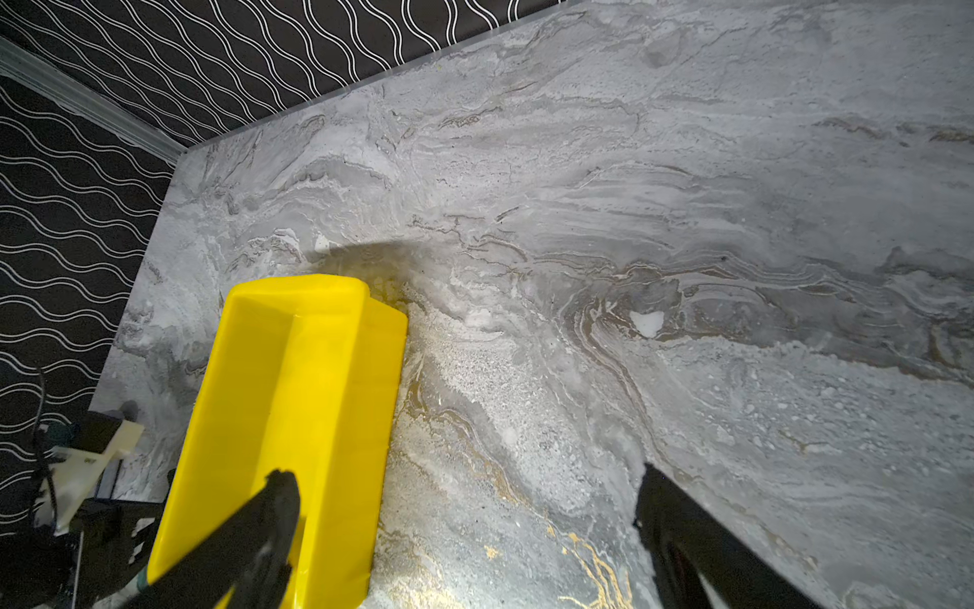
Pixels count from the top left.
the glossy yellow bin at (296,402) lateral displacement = Left: 7.2 in.
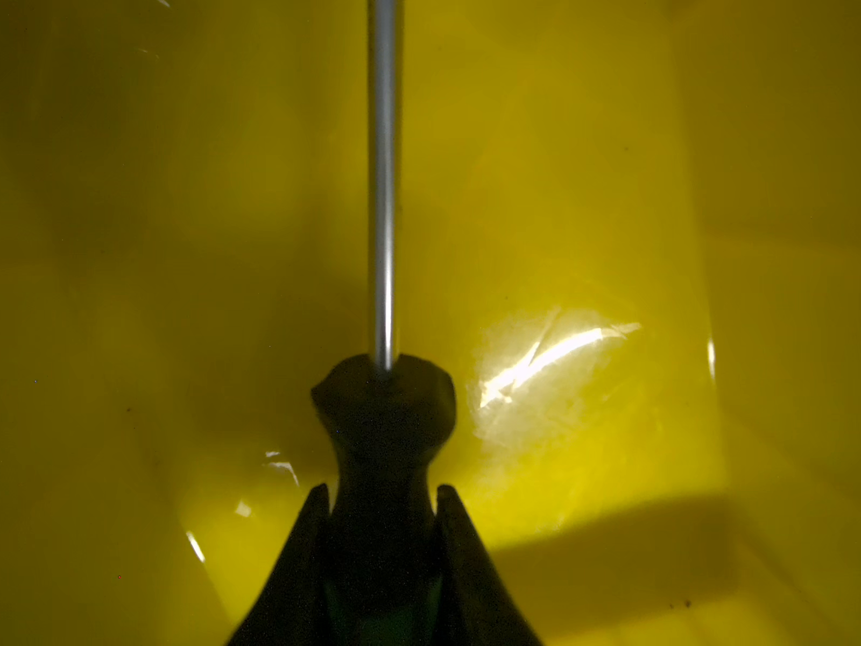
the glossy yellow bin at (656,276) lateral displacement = Right: 2.7 in.
